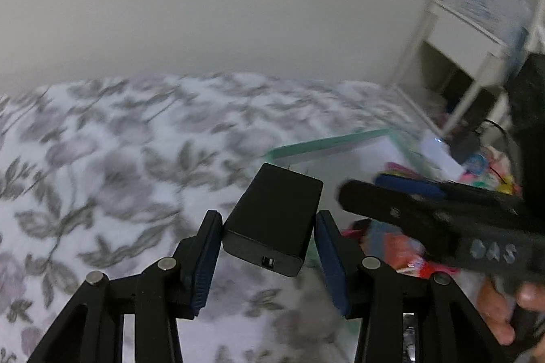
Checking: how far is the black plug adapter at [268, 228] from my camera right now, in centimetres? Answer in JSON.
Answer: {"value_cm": 10.9}
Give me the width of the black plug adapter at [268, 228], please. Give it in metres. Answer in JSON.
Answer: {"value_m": 0.038}
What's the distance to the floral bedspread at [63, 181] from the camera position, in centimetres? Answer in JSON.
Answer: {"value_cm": 17.8}
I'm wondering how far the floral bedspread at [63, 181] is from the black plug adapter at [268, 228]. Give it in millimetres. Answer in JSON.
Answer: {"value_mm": 206}
